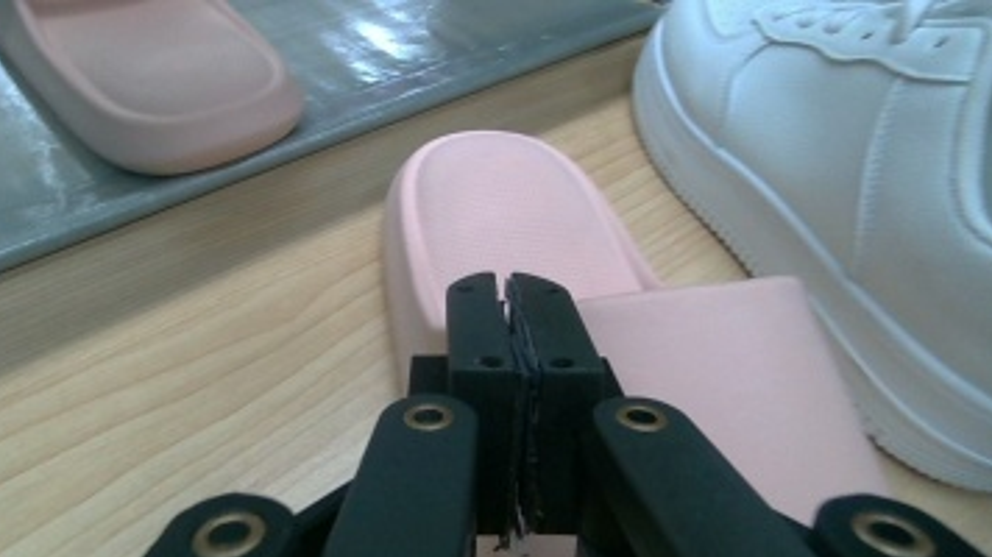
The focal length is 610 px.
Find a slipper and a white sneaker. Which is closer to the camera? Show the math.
Slipper: pixel (160, 76), depth ≈ 23.8 cm
White sneaker: pixel (845, 118), depth ≈ 20.6 cm
Compare the depths: 20.6 < 23.8
Closer to the camera: white sneaker
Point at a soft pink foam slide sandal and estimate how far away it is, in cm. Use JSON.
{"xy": [508, 196], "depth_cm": 22.4}
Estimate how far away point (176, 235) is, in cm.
23.4
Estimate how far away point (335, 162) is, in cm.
27.0
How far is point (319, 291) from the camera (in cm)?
22.5
